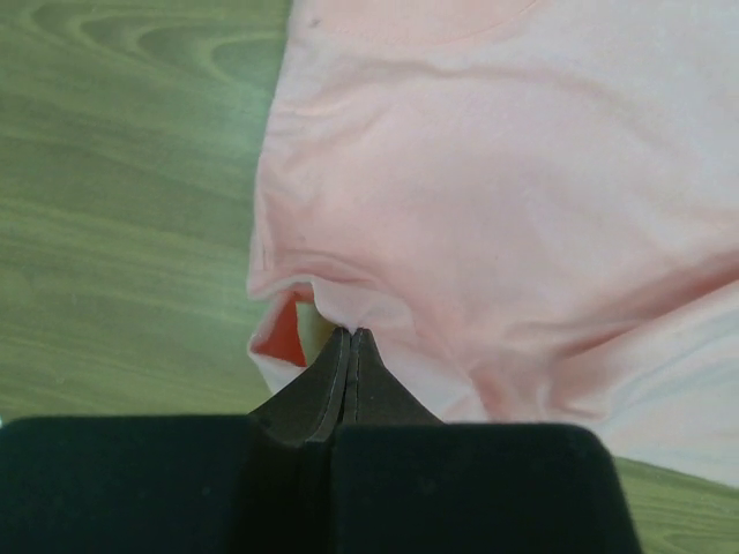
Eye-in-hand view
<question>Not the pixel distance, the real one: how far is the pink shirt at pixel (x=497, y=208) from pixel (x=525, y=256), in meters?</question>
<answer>Estimated: 0.03 m.</answer>
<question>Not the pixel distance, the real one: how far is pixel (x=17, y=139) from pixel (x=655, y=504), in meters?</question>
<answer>Estimated: 0.41 m.</answer>
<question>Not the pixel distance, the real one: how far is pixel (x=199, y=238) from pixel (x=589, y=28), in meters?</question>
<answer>Estimated: 0.22 m.</answer>
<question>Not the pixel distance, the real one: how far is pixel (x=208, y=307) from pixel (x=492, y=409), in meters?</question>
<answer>Estimated: 0.16 m.</answer>
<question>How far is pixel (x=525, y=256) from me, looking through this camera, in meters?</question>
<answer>About 0.23 m.</answer>
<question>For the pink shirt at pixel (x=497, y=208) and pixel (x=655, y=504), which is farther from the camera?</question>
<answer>Pixel (x=655, y=504) is further away.</answer>
